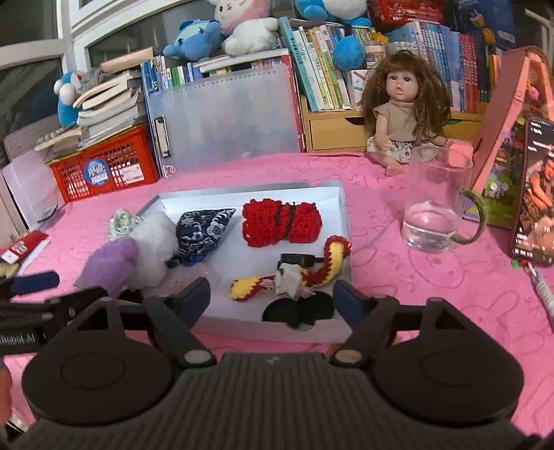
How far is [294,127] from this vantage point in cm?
53.2

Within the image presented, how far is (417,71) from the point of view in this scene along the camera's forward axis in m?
0.376

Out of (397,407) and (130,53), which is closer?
(397,407)

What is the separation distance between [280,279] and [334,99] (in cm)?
51.6

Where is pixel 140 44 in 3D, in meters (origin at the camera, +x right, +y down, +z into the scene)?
(-0.478, -0.631, 0.669)

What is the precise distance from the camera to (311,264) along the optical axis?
23.9 cm

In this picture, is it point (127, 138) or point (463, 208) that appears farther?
point (127, 138)

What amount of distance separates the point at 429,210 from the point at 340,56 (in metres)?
0.417

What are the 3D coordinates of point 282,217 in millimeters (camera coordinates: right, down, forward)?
(9, -3, 276)

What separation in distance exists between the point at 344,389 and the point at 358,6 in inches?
28.51

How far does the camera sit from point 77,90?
494 millimetres

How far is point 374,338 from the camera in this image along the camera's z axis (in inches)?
2.50

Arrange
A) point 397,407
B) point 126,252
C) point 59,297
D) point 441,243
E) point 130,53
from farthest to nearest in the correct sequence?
point 130,53 → point 441,243 → point 126,252 → point 59,297 → point 397,407

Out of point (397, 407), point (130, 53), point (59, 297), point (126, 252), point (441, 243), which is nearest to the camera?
point (397, 407)

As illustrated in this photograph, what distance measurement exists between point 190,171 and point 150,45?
0.569 meters

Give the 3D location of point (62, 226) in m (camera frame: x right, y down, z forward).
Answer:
(-0.511, 0.014, 0.471)

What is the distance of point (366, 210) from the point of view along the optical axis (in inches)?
13.28

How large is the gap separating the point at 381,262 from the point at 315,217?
87mm

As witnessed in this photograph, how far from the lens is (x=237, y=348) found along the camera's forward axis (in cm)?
19.0

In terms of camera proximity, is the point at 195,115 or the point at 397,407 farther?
the point at 195,115

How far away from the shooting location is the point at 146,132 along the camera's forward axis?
1.790ft

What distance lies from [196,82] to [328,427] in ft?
2.005

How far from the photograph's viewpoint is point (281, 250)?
287mm
